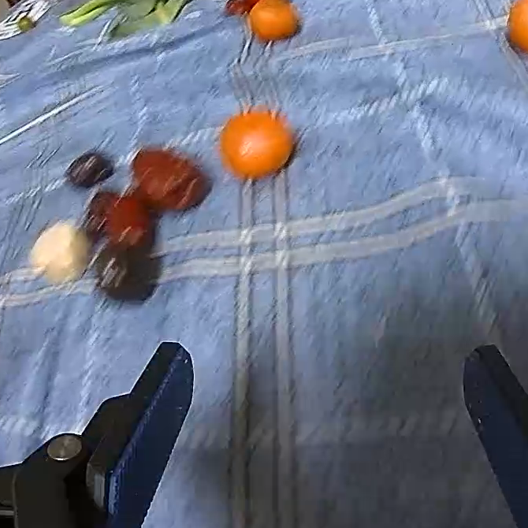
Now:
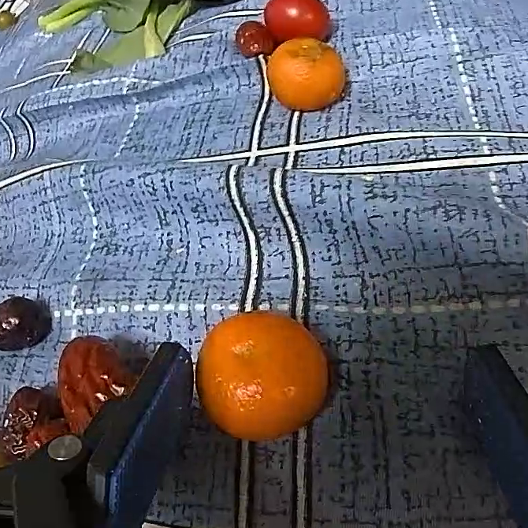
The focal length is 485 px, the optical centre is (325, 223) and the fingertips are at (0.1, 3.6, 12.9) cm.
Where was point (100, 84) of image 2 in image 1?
[134, 42]
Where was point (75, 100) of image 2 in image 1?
[115, 54]
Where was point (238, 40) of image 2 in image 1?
[227, 8]
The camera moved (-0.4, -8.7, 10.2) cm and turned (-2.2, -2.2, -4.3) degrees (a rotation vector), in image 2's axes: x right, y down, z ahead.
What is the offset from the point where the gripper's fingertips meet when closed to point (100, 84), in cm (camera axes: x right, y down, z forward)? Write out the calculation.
Match in image 1: (134, 42)
Lens distortion: too large to triangulate
Depth ≈ 22.6 cm
Right of the camera ≈ -11.7 cm
Down from the camera ≈ -7.2 cm
Offset = (right, down, depth) − fingertips = (-11.7, -7.2, 22.6) − (0.1, 3.6, 12.9) = (-11.8, -10.8, 9.7) cm
Would the fingertips close on that exact spot? no
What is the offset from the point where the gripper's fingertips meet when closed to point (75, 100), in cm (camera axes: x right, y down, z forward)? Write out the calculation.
Match in image 1: (115, 54)
Lens distortion: too large to triangulate
Depth ≈ 22.4 cm
Right of the camera ≈ -13.1 cm
Down from the camera ≈ -6.4 cm
Offset = (right, down, depth) − fingertips = (-13.1, -6.4, 22.4) − (0.1, 3.6, 12.9) = (-13.2, -10.0, 9.5) cm
Would the fingertips close on that exact spot? no
